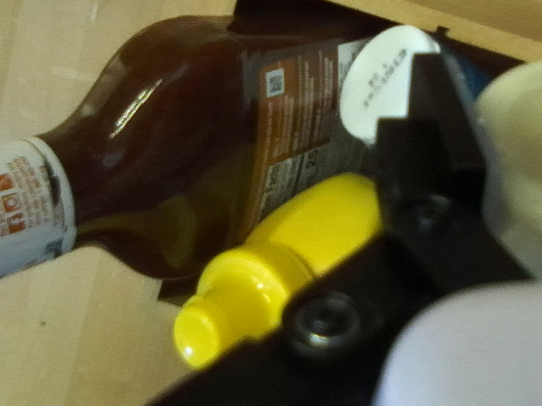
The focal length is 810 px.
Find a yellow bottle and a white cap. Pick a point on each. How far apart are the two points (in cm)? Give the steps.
Yellow bottle: pixel (322, 224), depth: about 26.4 cm
White cap: pixel (379, 77), depth: about 26.4 cm
Offset in the image plane: about 5.2 cm
Depth offset = 26.4 - 26.4 = 0.0 cm
Total distance = sqrt(offset in the image plane^2 + depth offset^2) = sqrt(5.2^2 + 0.0^2) = 5.2 cm
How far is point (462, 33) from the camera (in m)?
0.264
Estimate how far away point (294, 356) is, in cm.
10.7
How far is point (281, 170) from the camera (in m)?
0.273
